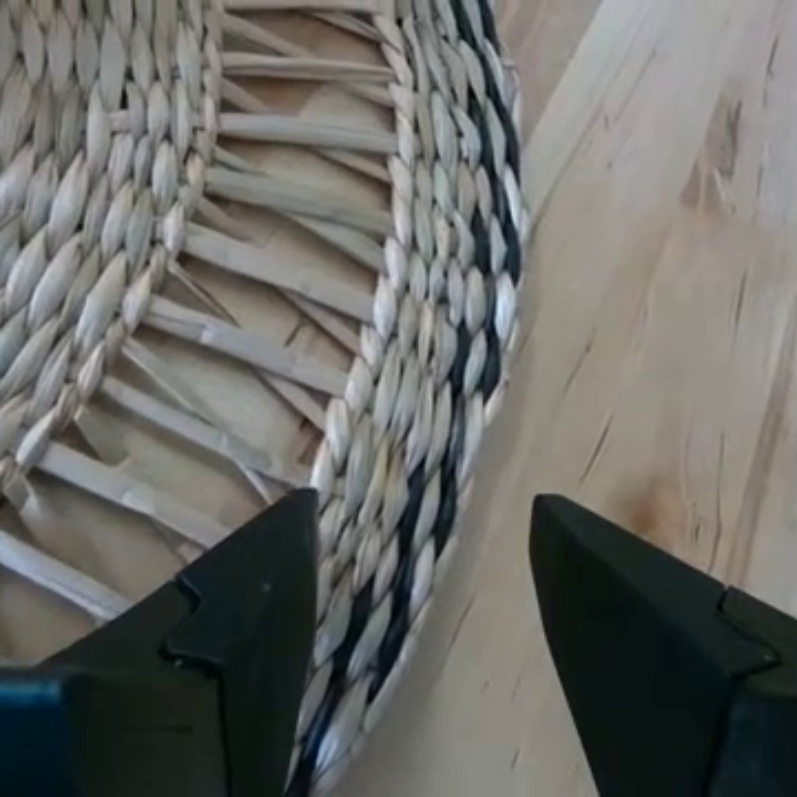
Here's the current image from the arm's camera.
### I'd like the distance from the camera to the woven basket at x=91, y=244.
Approximately 4 inches

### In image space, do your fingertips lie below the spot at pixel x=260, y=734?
No

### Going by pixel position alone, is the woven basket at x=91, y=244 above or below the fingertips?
Above

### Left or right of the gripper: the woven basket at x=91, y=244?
Left

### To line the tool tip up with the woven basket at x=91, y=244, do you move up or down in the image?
Up

